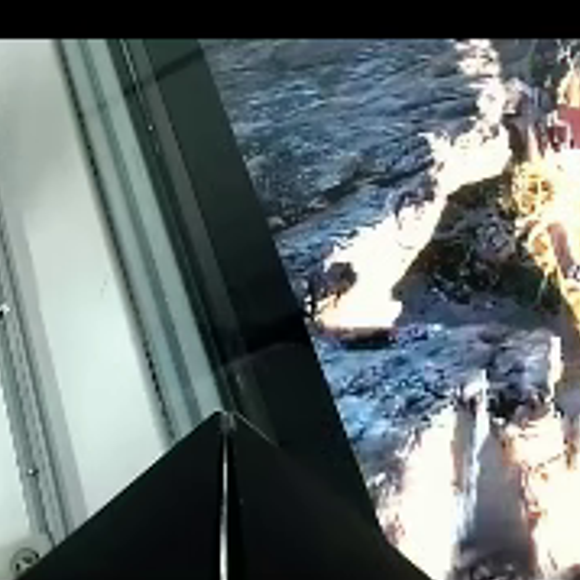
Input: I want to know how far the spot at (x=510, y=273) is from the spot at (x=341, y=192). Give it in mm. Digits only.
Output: 118
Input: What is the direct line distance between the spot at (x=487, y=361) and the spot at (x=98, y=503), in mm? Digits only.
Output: 261
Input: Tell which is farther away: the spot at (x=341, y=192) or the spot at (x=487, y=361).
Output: spot at (x=341, y=192)
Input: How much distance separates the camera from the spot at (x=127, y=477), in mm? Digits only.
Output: 472
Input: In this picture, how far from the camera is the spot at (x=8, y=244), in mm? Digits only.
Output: 563
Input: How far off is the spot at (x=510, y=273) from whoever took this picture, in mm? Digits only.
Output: 429
